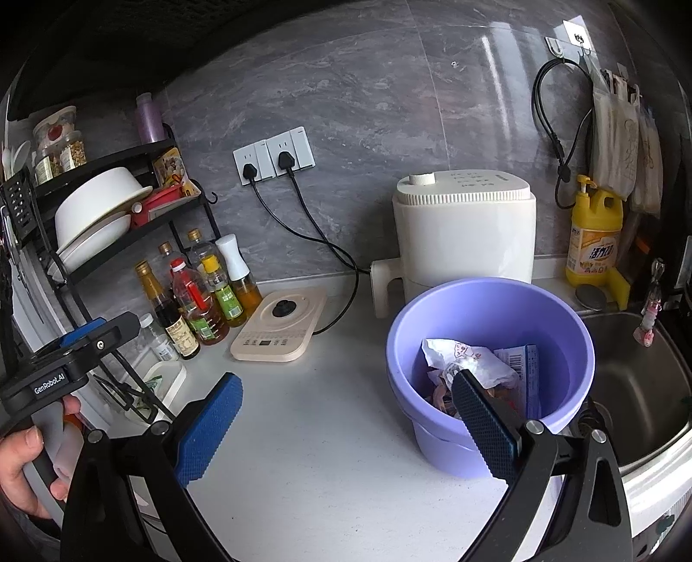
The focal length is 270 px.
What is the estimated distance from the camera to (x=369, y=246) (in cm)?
56.3

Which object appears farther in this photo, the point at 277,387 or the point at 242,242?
the point at 242,242

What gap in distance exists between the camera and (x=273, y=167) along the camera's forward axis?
1.611 feet

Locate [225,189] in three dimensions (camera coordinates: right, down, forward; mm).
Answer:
(-283, -250, 540)

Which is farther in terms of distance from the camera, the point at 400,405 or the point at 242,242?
the point at 242,242

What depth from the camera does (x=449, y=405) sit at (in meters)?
0.246

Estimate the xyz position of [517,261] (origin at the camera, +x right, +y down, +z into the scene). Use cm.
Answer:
(21.6, -4.4, 28.3)

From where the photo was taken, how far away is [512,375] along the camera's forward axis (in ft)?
0.743

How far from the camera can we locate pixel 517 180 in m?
0.284

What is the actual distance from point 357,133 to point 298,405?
1.600 feet

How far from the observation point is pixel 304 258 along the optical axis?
24.08 inches

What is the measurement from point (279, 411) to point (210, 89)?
0.673 meters

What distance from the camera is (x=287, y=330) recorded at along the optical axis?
512 mm

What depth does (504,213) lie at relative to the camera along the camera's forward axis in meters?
0.253

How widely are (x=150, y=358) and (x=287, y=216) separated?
48.7 cm

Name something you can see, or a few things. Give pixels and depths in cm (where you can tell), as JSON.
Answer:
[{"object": "white air fryer", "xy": [463, 234], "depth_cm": 27.8}, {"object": "purple bucket", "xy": [489, 311], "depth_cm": 27.8}, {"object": "blue packet", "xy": [528, 368], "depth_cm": 22.2}, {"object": "steel sink", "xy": [640, 381]}]

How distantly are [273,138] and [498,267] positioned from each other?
1.538ft

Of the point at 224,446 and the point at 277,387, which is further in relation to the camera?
the point at 277,387
